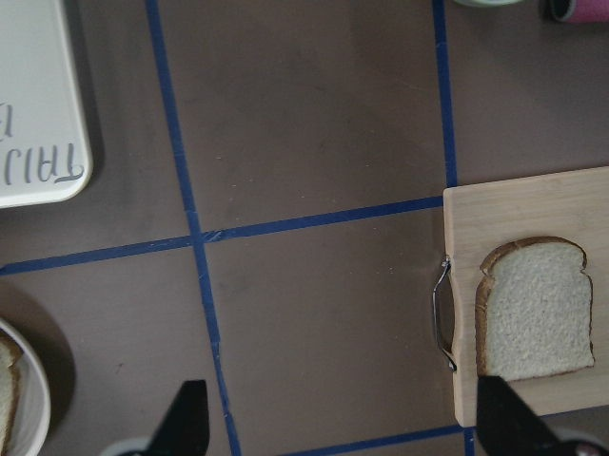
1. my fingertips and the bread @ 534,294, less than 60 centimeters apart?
yes
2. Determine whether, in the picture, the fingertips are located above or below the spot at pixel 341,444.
above
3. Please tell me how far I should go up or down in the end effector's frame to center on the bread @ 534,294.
down: 2.4 centimeters
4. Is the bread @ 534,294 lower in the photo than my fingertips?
no
